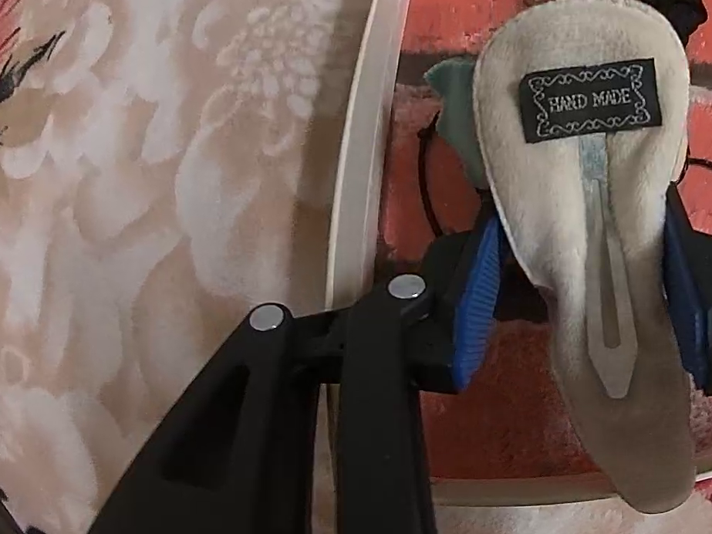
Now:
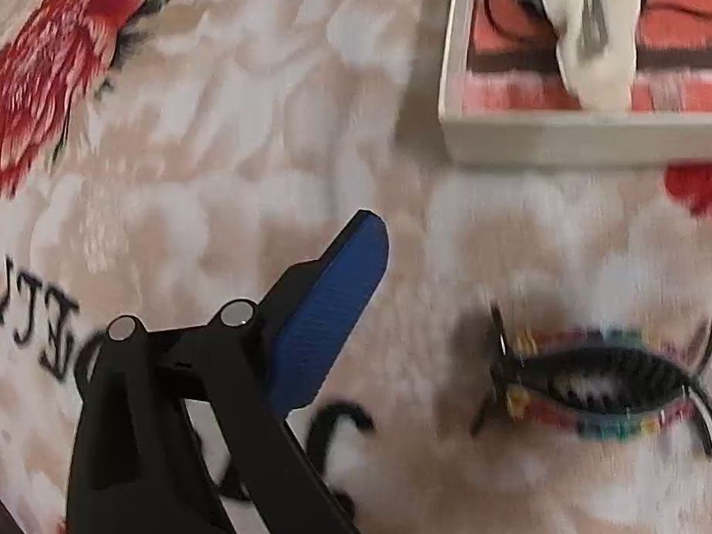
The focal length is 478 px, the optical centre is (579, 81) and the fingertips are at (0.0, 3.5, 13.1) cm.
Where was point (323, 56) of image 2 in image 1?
[170, 242]
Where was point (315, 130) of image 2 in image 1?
[175, 377]
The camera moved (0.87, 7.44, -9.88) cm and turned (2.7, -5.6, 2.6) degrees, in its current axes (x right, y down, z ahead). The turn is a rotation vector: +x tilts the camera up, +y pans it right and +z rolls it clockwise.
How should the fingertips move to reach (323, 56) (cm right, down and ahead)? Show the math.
Match in image 1: (170, 242)
Lens distortion: too large to triangulate
Depth ~ 21.4 cm
Right of the camera ~ -12.8 cm
Down from the camera ~ -1.2 cm
Offset = (right, down, depth) - fingertips = (-12.8, -1.2, 21.4) - (0.0, 3.5, 13.1) = (-12.8, -4.7, 8.3) cm
Is that point where the fingertips would close? no
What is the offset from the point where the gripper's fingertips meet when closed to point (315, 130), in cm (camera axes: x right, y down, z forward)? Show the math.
Match in image 1: (175, 377)
Lens distortion: too large to triangulate
Depth ~ 18.7 cm
Right of the camera ~ -11.6 cm
Down from the camera ~ 2.2 cm
Offset = (right, down, depth) - fingertips = (-11.6, 2.2, 18.7) - (0.0, 3.5, 13.1) = (-11.6, -1.3, 5.6) cm
Is that point where the fingertips would close? no
